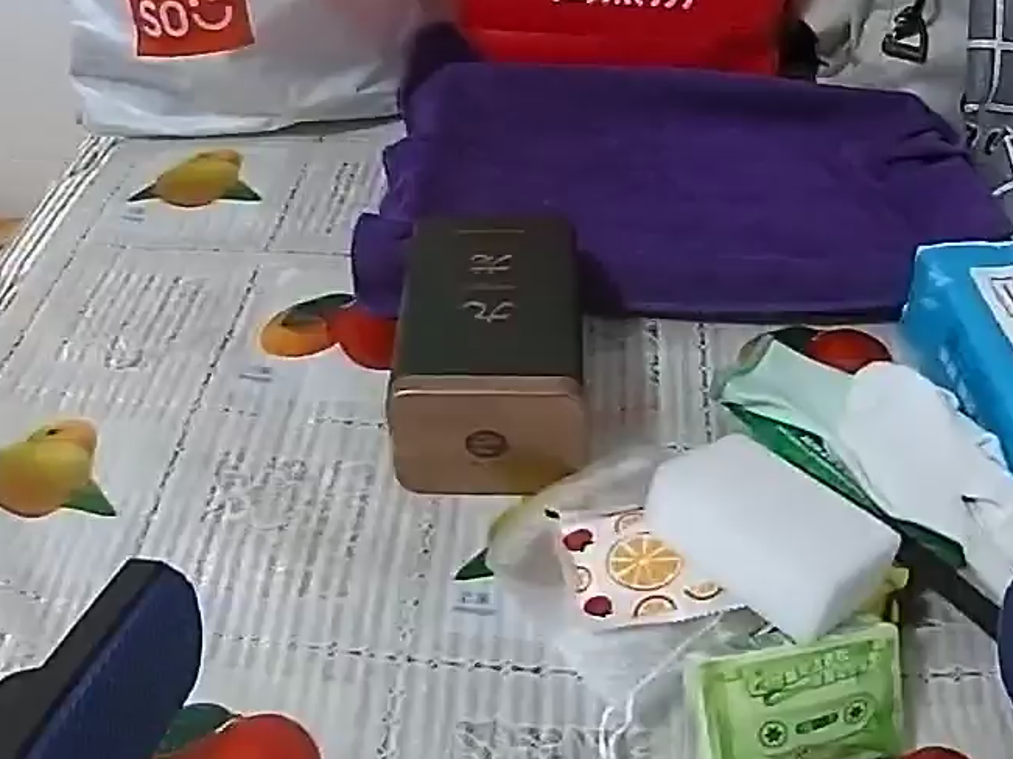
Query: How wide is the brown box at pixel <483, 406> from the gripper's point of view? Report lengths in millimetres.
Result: 75 millimetres.
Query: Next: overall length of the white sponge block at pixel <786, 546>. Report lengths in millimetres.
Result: 88 millimetres.
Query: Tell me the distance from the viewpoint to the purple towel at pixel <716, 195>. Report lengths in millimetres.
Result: 591 millimetres.
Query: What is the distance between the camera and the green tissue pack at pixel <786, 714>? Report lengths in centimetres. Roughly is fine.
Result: 29 centimetres.
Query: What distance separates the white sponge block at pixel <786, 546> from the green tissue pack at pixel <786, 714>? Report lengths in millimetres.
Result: 57 millimetres.
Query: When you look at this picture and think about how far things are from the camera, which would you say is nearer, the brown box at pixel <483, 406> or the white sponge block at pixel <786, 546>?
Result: The white sponge block.
